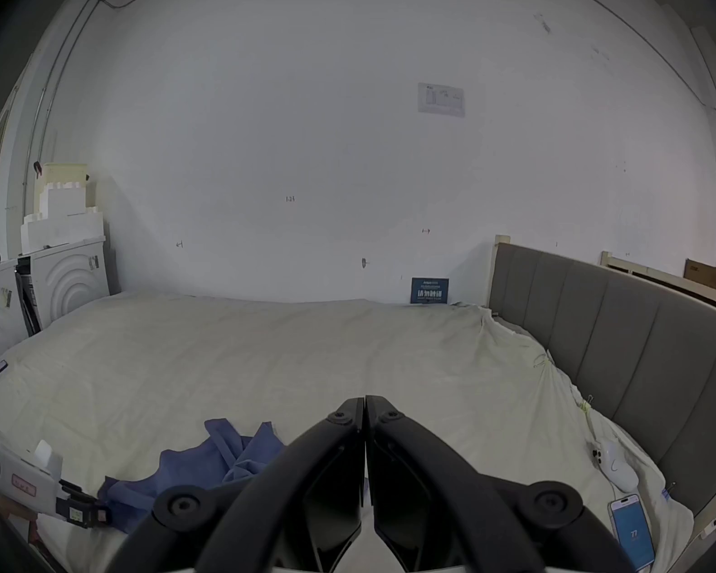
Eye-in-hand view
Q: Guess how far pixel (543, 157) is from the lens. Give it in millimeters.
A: Roughly 980 millimetres.
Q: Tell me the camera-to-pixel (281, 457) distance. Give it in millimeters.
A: Roughly 62 millimetres.
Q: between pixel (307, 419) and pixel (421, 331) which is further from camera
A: Pixel (421, 331).
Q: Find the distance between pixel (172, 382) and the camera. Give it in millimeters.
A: Roughly 492 millimetres.
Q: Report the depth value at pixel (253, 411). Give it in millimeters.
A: Roughly 454 millimetres.
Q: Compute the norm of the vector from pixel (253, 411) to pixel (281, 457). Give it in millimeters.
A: Roughly 479 millimetres.
